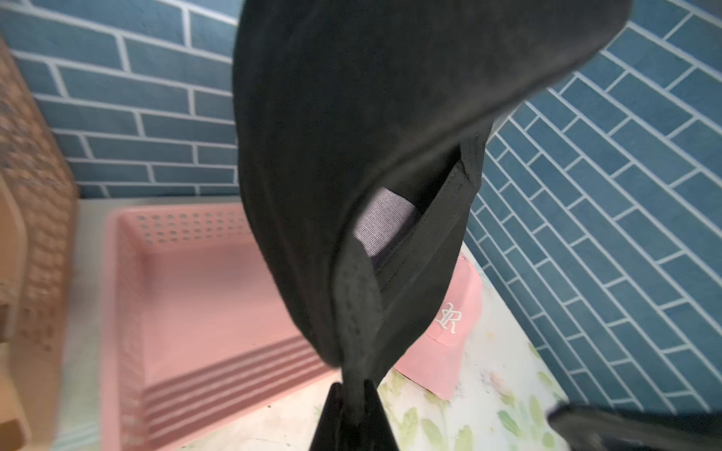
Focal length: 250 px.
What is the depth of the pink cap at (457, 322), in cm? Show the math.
Physical size ≈ 19.5 cm
Edges: (420, 385), (481, 283)
Size in the image = sqrt((481 - 420)^2 + (385 - 283)^2) = 119 px
Depth = focal length * physical size / size in the image = 250 * 19.5 / 119 = 41.0 cm
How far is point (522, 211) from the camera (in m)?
0.616
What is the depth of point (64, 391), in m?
0.258
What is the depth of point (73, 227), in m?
0.341
